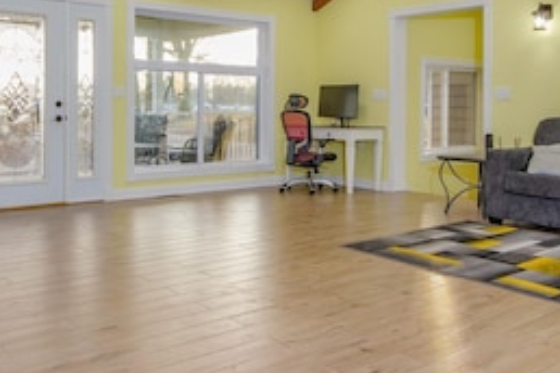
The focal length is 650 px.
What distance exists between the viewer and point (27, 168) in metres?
6.65

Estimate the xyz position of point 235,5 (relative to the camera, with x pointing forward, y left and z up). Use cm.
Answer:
(784, 53, 223)

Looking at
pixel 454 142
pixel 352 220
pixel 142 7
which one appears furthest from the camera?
pixel 454 142

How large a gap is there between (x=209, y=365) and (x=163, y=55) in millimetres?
5386

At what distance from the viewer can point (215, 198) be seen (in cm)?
738

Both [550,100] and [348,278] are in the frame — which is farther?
[550,100]

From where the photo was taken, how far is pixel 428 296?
3611 mm

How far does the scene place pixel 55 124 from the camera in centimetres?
671

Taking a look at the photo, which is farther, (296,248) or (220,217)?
(220,217)

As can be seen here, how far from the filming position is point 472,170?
7693 mm

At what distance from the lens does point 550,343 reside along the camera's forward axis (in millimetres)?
2914

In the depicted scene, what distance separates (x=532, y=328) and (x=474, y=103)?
20.4 ft

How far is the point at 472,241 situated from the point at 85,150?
4.14 m

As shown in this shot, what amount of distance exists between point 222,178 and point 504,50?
3.63 meters

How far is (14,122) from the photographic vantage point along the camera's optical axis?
648 centimetres

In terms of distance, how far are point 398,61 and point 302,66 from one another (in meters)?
1.42

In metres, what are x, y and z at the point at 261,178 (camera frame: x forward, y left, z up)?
(8.42, 0.22, 0.12)

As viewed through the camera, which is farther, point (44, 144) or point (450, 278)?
point (44, 144)

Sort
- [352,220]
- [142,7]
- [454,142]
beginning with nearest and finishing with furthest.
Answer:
1. [352,220]
2. [142,7]
3. [454,142]

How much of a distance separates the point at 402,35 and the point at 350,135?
139 centimetres

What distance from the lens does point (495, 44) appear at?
6533 mm

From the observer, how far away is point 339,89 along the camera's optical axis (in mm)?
8031

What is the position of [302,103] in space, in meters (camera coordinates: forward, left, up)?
(8.24, -0.30, 1.08)
